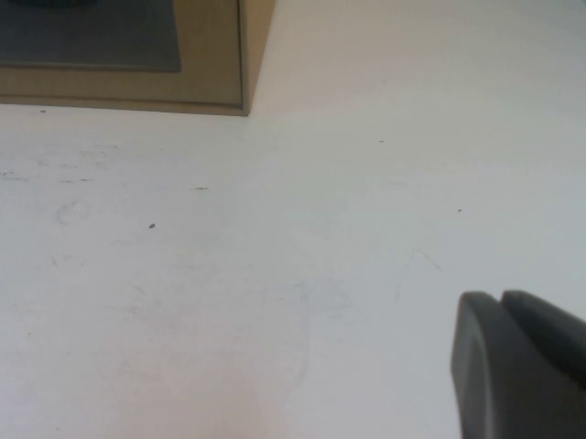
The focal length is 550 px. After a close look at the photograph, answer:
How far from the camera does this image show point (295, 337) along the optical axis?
0.925ft

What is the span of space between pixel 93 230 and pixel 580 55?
0.490 metres

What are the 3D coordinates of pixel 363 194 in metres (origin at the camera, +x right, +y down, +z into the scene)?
(0.053, -0.021, 0.375)

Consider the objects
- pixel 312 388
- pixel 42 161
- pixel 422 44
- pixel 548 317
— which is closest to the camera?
pixel 548 317

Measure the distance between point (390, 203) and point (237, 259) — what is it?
112 millimetres

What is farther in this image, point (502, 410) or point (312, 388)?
point (312, 388)

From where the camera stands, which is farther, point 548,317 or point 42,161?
point 42,161

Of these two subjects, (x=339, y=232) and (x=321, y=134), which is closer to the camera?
(x=339, y=232)

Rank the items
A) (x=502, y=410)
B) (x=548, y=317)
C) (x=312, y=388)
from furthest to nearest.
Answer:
(x=312, y=388) > (x=548, y=317) > (x=502, y=410)

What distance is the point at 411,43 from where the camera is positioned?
0.570 m

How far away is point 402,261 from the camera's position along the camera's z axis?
32.5 centimetres

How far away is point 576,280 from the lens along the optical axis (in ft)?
1.031

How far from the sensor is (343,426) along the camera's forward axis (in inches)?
9.65

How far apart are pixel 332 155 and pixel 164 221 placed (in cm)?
13.7

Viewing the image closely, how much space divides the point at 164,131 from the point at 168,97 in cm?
3.1

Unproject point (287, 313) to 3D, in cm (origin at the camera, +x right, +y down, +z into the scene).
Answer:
(0.1, 4.7, 29.4)

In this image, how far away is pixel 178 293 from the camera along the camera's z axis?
0.305 m

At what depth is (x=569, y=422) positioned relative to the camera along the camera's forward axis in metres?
0.067

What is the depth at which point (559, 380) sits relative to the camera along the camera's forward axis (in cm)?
8.0

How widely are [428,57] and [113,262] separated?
0.376 meters

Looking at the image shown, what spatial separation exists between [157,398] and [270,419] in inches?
2.08

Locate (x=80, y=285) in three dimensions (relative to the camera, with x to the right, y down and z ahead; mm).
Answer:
(-114, 33, 308)

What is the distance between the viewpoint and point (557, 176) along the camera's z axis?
1.287 ft
